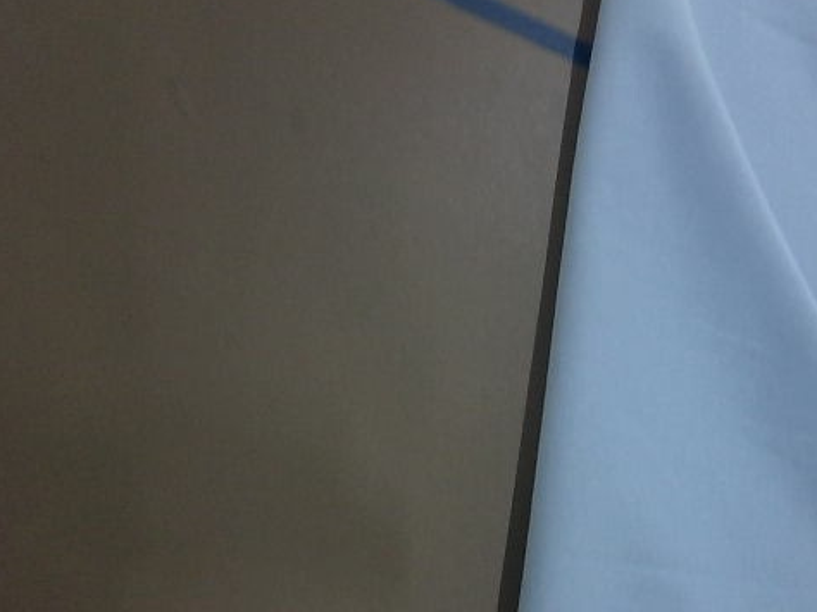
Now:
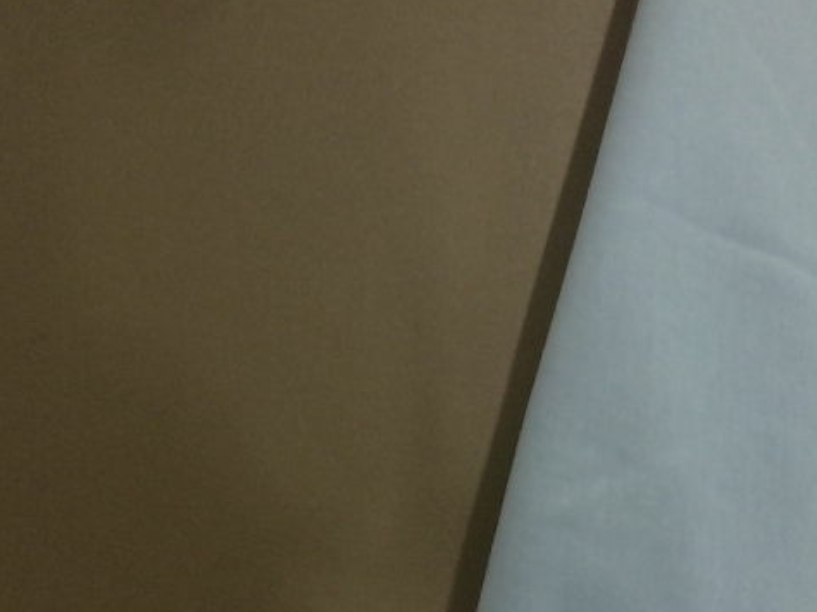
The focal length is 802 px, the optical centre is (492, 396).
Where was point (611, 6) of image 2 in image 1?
[524, 411]
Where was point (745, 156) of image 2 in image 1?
[631, 497]
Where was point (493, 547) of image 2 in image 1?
out of view
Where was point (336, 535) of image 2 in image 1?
out of view
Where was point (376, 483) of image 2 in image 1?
out of view
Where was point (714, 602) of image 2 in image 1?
out of view
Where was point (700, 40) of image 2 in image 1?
[589, 421]
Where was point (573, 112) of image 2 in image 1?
[508, 500]
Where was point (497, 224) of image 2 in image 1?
[467, 600]
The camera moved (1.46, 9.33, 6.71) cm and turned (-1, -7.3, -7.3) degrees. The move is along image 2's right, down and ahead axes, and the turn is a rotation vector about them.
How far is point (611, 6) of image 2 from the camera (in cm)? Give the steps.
Match in image 1: (524, 411)
Lens distortion: small
Without the rotation = (524, 411) rotated by (1, 7.3, 7.3) degrees = (626, 408)
Shift in y = 408 − 6 = 402 px
Pixels from centre = 408 − 396 = 12 px
Depth = (focal length × move down − pixels from centre × move ahead) ÷ shift = (802 × 9.33 − 12 × 6.71) ÷ 402 = (7482.66 − 80.52) ÷ 402 = 7402.14 ÷ 402 = 18.4 cm
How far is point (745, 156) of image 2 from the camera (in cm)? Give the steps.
Match in image 1: (631, 497)
Lens distortion: small
Without the rotation = (631, 497) rotated by (1, 7.3, 7.3) degrees = (725, 510)
Shift in y = 510 − 156 = 354 px
Pixels from centre = 510 − 396 = 114 px
Depth = (focal length × move down − pixels from centre × move ahead) ÷ shift = (802 × 9.33 − 114 × 6.71) ÷ 354 = (7482.66 − 764.94) ÷ 354 = 6717.72 ÷ 354 = 19.0 cm
